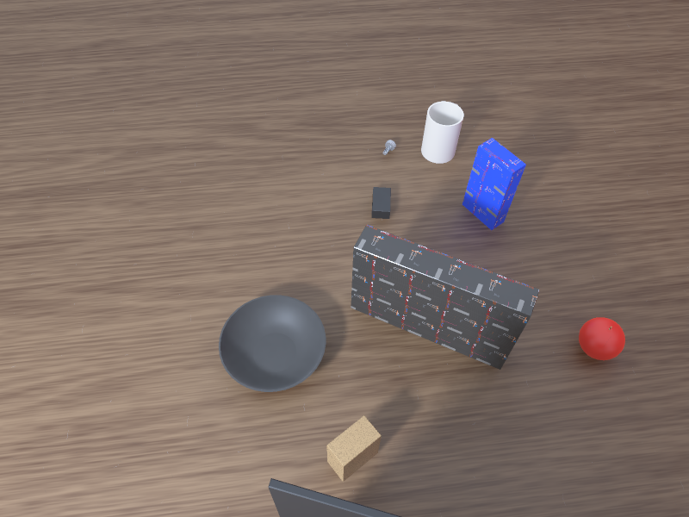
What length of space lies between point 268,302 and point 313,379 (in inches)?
6.55

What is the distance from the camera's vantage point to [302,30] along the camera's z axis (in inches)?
64.18

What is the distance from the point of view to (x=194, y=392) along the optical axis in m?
1.037

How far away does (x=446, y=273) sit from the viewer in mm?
941

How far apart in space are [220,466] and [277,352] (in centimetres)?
21.8

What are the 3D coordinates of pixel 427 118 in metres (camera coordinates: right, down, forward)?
(0.182, -0.306, 1.285)

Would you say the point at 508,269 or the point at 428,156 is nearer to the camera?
the point at 508,269

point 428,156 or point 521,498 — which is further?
point 428,156

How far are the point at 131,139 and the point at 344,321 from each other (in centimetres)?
69.7

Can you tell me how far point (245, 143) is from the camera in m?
1.383

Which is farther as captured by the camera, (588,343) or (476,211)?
(476,211)

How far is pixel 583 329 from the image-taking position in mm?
1063

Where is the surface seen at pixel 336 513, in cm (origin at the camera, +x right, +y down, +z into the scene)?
(-0.7, 23.4, 53.8)

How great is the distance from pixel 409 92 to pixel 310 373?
0.816 m

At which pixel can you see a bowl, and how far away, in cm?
(272,343), 108.8 cm

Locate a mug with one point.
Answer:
[440, 135]

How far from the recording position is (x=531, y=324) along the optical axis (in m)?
1.122

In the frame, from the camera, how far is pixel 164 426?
1002 millimetres

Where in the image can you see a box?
(381, 202)

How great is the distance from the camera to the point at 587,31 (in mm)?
1644
